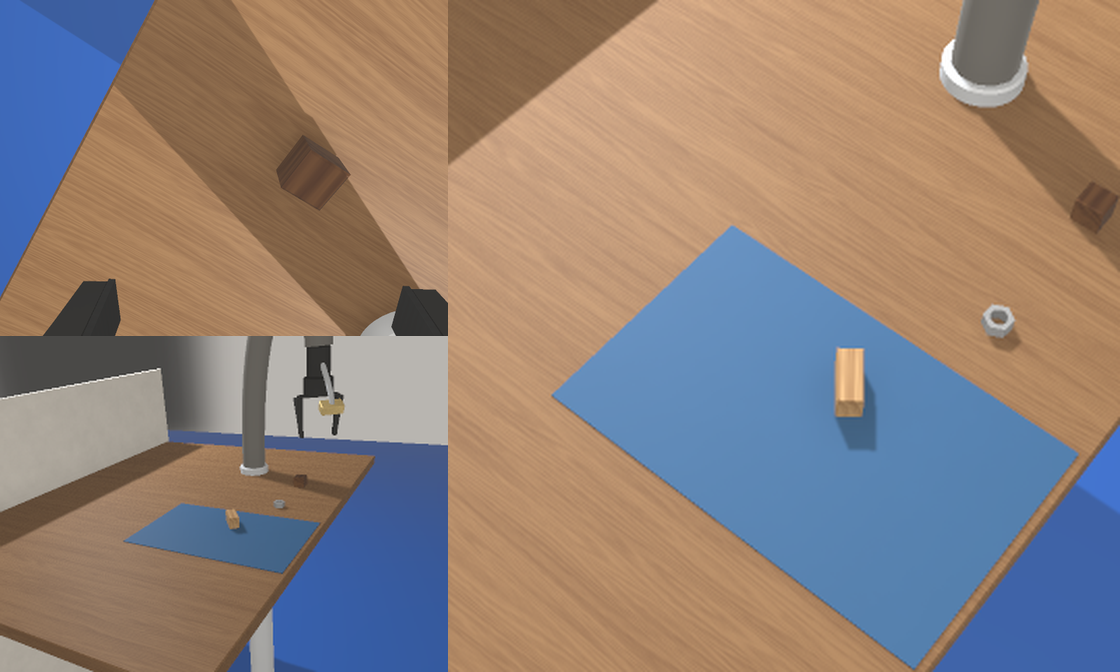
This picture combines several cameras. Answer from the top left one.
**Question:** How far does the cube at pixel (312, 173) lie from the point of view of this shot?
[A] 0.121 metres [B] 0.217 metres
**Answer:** B

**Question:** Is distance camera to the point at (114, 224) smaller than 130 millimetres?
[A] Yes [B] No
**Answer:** B

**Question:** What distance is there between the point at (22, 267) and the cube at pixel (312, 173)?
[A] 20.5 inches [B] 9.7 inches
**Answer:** B

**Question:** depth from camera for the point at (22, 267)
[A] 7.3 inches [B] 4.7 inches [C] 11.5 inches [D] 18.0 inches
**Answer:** C

